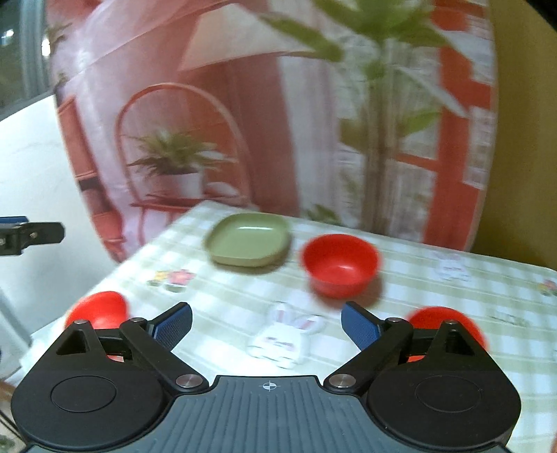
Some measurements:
Give the 3D distance separating point 123,429 and point 174,115.
A) 17.8 centimeters B) 33.8 centimeters C) 64.5 centimeters
C) 64.5 centimeters
If I'm looking through this camera, how far away is point 135,128?
A) 40.7 centimeters B) 60.4 centimeters C) 27.4 centimeters
B) 60.4 centimeters
If I'm looking through this camera, how far away is point 300,96?
A) 26.0 centimeters B) 43.0 centimeters
B) 43.0 centimeters
Which is further into the scene, point 123,429 or point 214,41?
A) point 123,429 B) point 214,41
B) point 214,41
